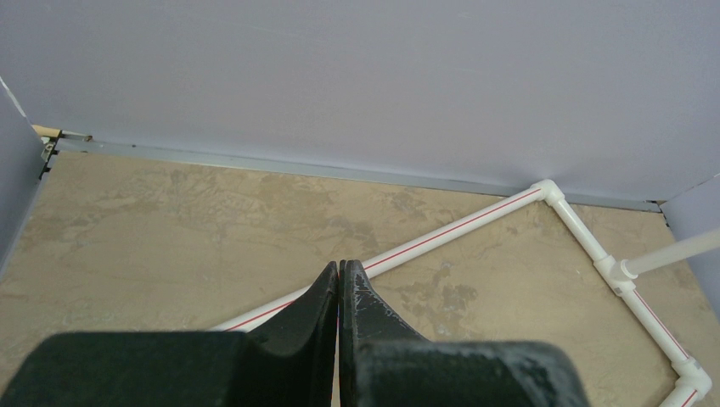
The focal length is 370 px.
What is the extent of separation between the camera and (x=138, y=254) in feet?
1.472

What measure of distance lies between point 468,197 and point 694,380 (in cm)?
43.8

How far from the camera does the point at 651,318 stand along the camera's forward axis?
0.596 meters

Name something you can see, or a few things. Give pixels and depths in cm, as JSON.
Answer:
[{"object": "low pipe", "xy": [458, 233], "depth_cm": 58.5}, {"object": "table", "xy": [170, 230], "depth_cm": 47.4}]

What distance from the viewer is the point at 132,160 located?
0.507m

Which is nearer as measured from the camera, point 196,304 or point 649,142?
point 196,304

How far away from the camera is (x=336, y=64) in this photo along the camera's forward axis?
427 mm

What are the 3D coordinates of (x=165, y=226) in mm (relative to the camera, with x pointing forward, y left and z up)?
(474, 261, -26)

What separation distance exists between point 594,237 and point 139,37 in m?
0.741

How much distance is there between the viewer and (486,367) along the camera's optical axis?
3.1 centimetres

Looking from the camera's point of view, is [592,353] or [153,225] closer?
[153,225]

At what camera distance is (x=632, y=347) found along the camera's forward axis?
1.929 feet

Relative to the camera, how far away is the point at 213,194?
51.6 cm

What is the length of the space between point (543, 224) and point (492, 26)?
40.2 cm

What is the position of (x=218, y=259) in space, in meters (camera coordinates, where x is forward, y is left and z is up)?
(0.473, 0.191, -0.069)

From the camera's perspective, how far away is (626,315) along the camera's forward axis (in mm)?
618

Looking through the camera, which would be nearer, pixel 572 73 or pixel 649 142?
pixel 572 73

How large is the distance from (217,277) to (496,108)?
0.439 m
